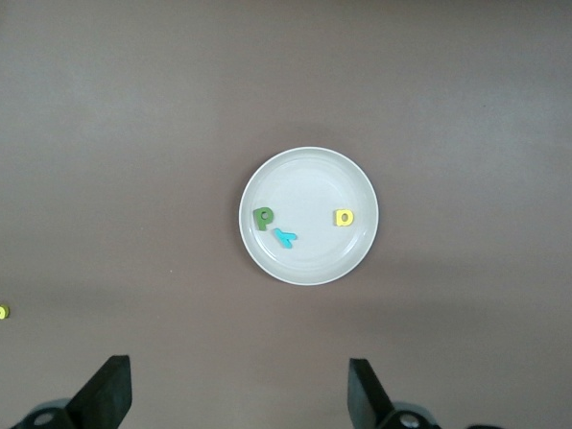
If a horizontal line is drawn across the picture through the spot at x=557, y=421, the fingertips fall above it.
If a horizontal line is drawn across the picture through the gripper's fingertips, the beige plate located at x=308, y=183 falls above it.
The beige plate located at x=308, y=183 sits 402 millimetres from the gripper's fingertips.
